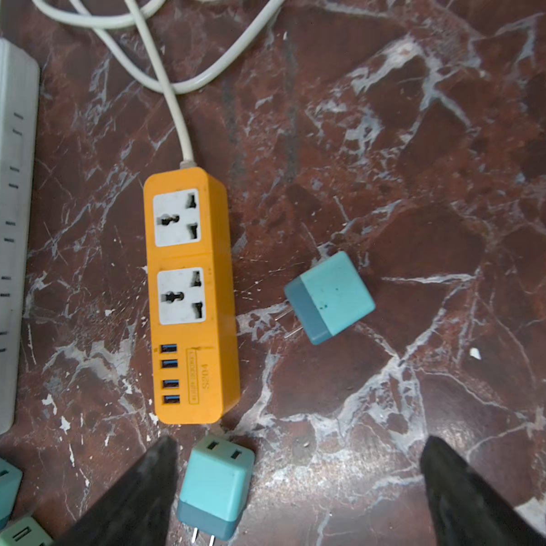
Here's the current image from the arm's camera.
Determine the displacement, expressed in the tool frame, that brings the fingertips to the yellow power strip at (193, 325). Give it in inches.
2.6 left, then 1.3 down, then 4.2 forward
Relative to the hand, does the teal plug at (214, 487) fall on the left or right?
left
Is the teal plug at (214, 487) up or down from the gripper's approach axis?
down
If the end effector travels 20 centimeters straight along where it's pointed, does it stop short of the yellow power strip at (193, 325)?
no
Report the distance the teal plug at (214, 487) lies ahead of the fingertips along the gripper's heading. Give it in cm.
6.0
